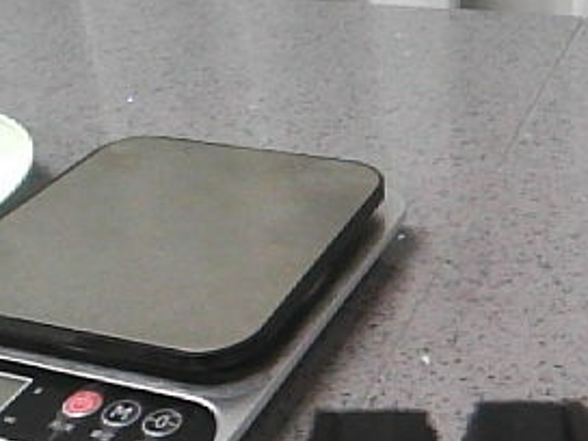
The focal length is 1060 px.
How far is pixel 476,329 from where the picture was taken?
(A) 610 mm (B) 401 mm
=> B
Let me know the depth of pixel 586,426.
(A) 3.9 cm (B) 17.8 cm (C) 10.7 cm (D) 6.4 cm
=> C
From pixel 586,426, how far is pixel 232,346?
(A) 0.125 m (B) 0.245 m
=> B
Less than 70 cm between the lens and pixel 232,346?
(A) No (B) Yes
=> B
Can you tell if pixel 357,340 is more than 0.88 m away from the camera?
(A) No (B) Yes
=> A
